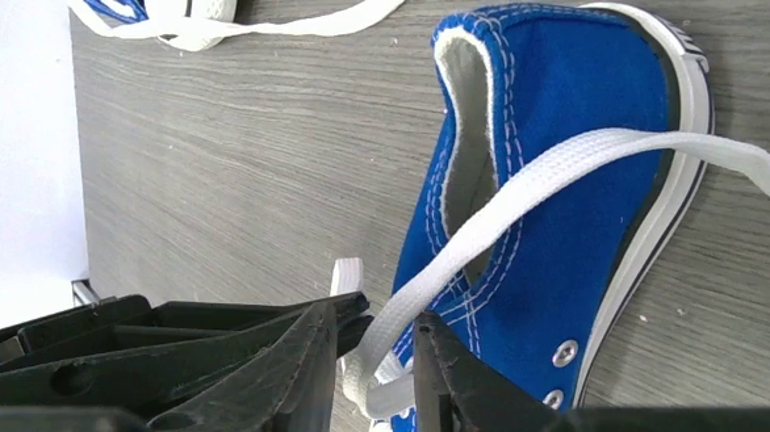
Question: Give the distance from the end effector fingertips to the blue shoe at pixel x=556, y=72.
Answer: Approx. 7.4 cm.

